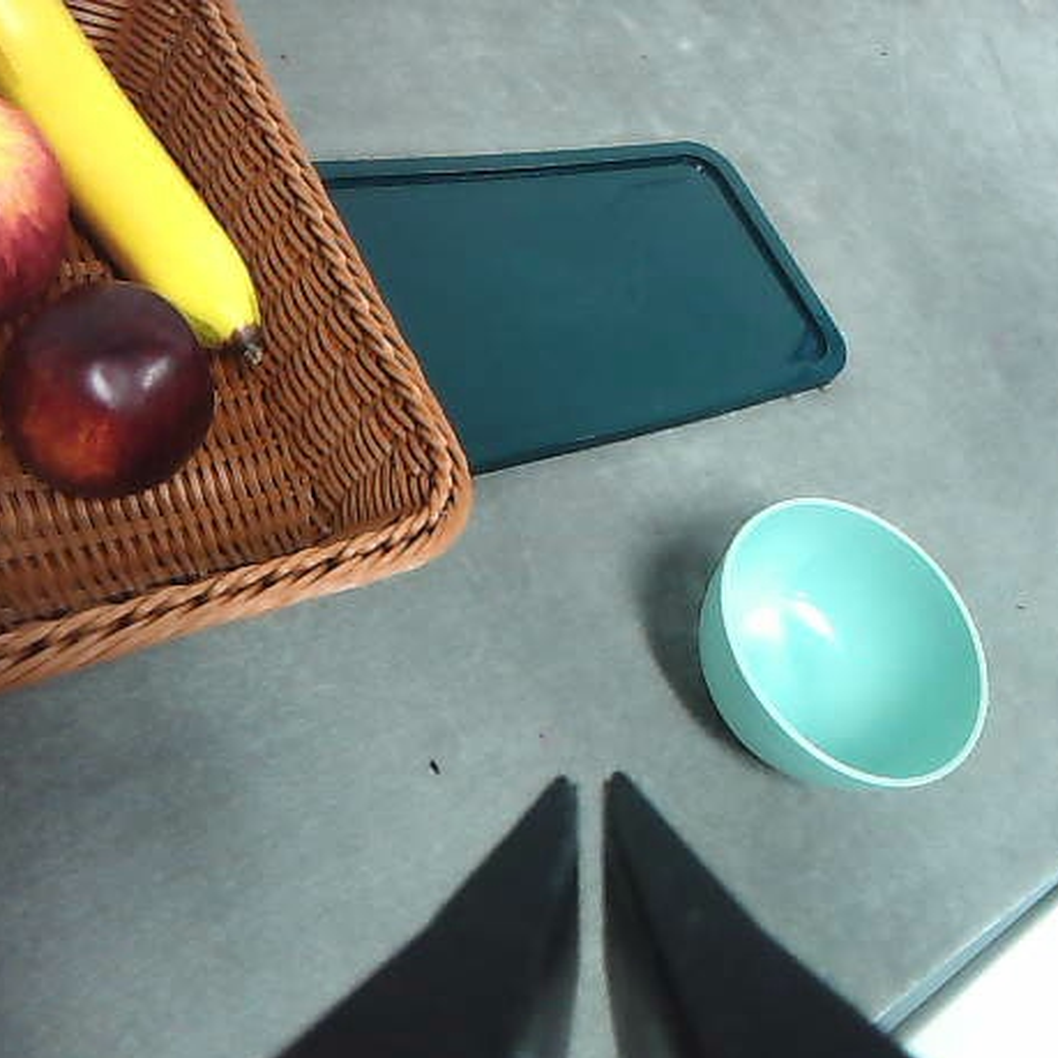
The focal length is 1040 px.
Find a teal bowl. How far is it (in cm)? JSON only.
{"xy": [847, 644], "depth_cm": 46.0}
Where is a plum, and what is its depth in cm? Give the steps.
Pixel: (104, 383)
Edge pixels: (30, 469), (183, 316)
Apparent size = sqrt((183 - 30)^2 + (469 - 316)^2) = 216 px
True size: about 6.6 cm
Depth = focal length * true size / apparent size = 1040 * 6.6 / 216 = 31.8 cm
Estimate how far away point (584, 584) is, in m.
0.431
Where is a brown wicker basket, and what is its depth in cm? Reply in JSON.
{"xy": [335, 441], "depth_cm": 38.0}
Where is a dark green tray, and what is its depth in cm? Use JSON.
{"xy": [565, 286], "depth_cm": 50.2}
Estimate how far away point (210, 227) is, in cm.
37.1
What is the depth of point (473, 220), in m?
0.499
